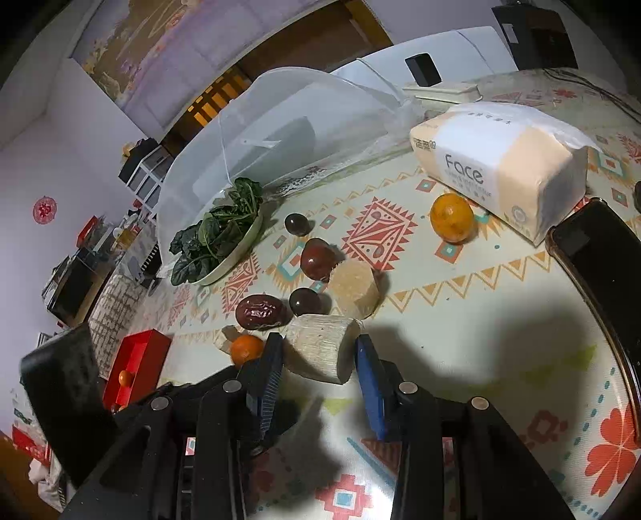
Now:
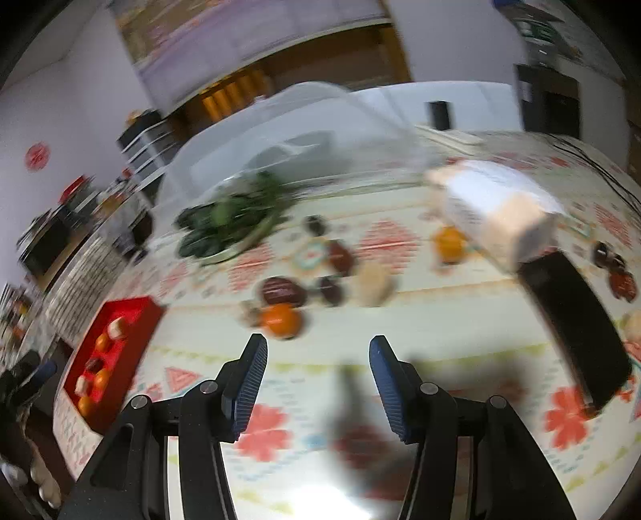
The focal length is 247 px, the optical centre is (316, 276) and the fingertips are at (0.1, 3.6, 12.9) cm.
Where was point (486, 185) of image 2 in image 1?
[487, 127]
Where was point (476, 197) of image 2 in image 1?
[477, 146]
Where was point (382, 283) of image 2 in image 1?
[370, 285]
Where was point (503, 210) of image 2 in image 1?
[516, 156]
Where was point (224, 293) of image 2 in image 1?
[218, 316]
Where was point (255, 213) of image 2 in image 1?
[238, 223]
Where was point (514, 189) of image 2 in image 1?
[525, 124]
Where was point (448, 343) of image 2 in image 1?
[464, 360]
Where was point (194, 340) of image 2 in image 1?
[194, 369]
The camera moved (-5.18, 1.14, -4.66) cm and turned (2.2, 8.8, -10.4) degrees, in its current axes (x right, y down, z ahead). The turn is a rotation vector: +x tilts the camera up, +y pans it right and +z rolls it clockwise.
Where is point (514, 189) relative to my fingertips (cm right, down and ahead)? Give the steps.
Same point in image 1: (525, 124)
Lens distortion: significant, but it mostly cancels in the depth
Without the rotation = (525, 124) rotated by (-2.2, -8.8, 10.4) degrees = (483, 184)
Disparity in x = 483 − 514 = -31 px
Pixels from centre = 483 − 316 = 167 px
Depth = (focal length × move right − pixels from centre × move ahead) / disparity = (247 × (-5.18) − 167 × (-4.66)) / (-31) = (-1279.46 − (-778.22)) / (-31) = -501.24 / (-31) = 16.2 cm
Right of the camera ≈ 18.3 cm
Down from the camera ≈ -8.1 cm
From the fingertips = (right, down, depth) − fingertips = (18.3, -8.1, 16.2) − (0.1, 3.6, 12.9) = (18.2, -11.7, 3.3) cm
Between the fingers? no
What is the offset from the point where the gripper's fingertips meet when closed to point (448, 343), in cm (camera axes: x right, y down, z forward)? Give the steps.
Same point in image 1: (464, 360)
Lens distortion: too large to triangulate
Depth ≈ 16.7 cm
Right of the camera ≈ 10.3 cm
Down from the camera ≈ 5.2 cm
From the fingertips = (right, down, depth) − fingertips = (10.3, 5.2, 16.7) − (0.1, 3.6, 12.9) = (10.2, 1.6, 3.8) cm
Between the fingers? no
